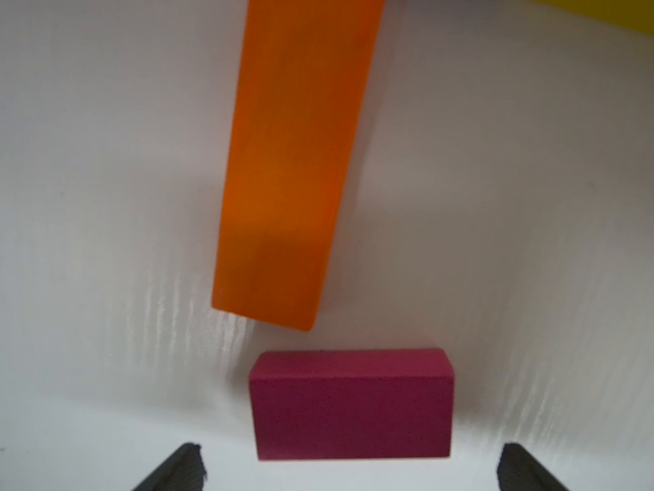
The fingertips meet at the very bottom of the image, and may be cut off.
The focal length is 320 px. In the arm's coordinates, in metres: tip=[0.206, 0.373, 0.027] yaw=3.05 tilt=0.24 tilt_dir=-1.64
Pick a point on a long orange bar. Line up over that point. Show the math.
Long orange bar: pixel (289, 164)
Spot straight below the gripper: (347, 456)
Gap right in the image ≈ -0.015 m
Gap up in the image ≈ 0.080 m
Image right, in the arm's axes = (cos(yaw), sin(yaw)) = (cos(3.05), sin(3.05)) = (-0.996, 0.091)
Image up, in the arm's axes = (-sin(yaw), cos(yaw)) = (-0.091, -0.996)
Move = gap right × image right + gap up × image up = -0.015 × (-0.996, 0.091) + 0.080 × (-0.091, -0.996) = (0.008, -0.081) m
Target = tip + move = (0.206, 0.373) + (0.008, -0.081) = (0.214, 0.292) m
Distance to move = √(0.008² + (-0.081)²) = 0.081 m
Lined up before the move (within 0.02 m)? 0.081 ≥ 0.02, so no
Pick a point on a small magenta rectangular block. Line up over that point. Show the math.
Small magenta rectangular block: pixel (350, 403)
Spot straight below the gripper: (347, 456)
Gap right in the image ≈ 0.001 m
Gap up in the image ≈ 0.017 m
Image right, in the arm's axes = (cos(yaw), sin(yaw)) = (cos(3.05), sin(3.05)) = (-0.996, 0.091)
Image up, in the arm's axes = (-sin(yaw), cos(yaw)) = (-0.091, -0.996)
Move = gap right × image right + gap up × image up = 0.001 × (-0.996, 0.091) + 0.017 × (-0.091, -0.996) = (-0.003, -0.017) m
Target = tip + move = (0.206, 0.373) + (-0.003, -0.017) = (0.203, 0.356) m
Distance to move = √((-0.003)² + (-0.017)²) = 0.017 m
Lined up before the move (within 0.02 m)? 0.017 < 0.02, so yes
